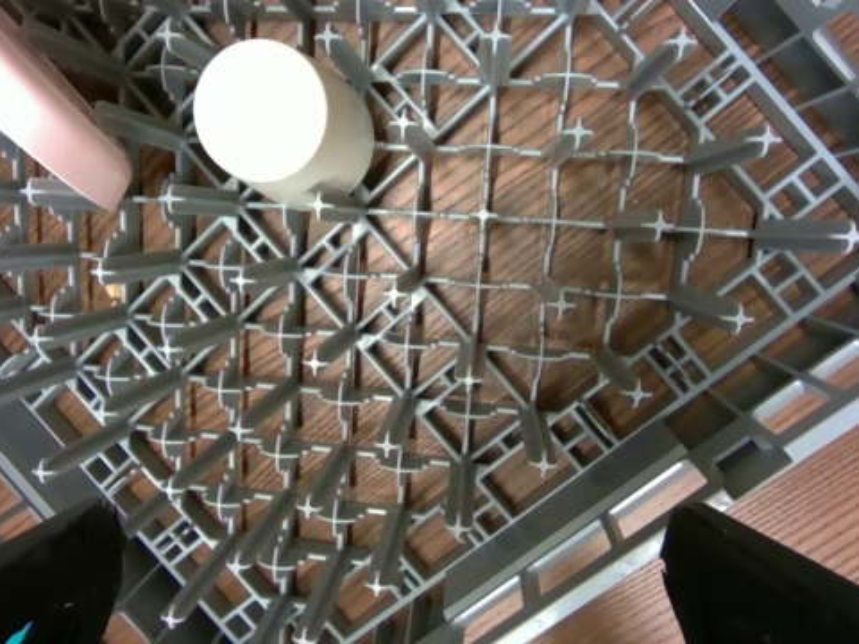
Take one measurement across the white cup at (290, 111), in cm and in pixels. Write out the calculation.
Physical span: about 5.7 cm
Opposite edges: (247, 184), (319, 64)
Span in pixels = sqrt((319 - 247)^2 + (184 - 64)^2) = 140 px
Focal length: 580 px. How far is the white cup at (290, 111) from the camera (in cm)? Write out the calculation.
Depth = focal length * physical span / span in pixels = 580 * 5.7 / 140 = 23.6 cm
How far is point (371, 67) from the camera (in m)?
0.331
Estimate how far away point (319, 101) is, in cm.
23.6
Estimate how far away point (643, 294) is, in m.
0.324
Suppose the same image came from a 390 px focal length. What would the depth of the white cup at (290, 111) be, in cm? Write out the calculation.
Depth = focal length * physical span / span in pixels = 390 * 5.7 / 140 = 15.9 cm
